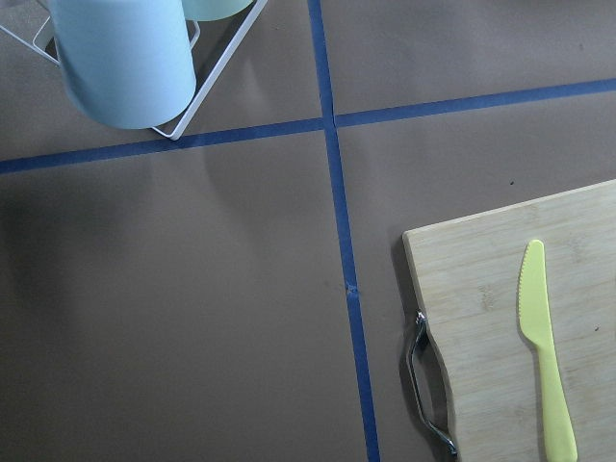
[request] How far from the camera would you say the spot at pixel (433, 37) is (millimeters)? Format: JSON
[reply] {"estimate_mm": 349}
[request] In the actual world, the yellow knife at (544, 347) is how far from the spot at pixel (394, 429) (millimeters)? Format: JSON
[reply] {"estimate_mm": 130}
[request] What's the range from the camera to the yellow knife at (544, 347) (millimeters)? Format: JSON
[reply] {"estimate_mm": 336}
[request] what is distance of the spot at pixel (407, 377) to the camera
(Unit: millimeters) Format: JSON
[reply] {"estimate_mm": 349}
[request] how far away is the spot at pixel (407, 377) from the spot at pixel (241, 295)
(Unit: millimeters) Format: JSON
[reply] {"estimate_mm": 144}
[request] depth of the spot at pixel (445, 427)
(Unit: millimeters) Format: JSON
[reply] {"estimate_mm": 348}
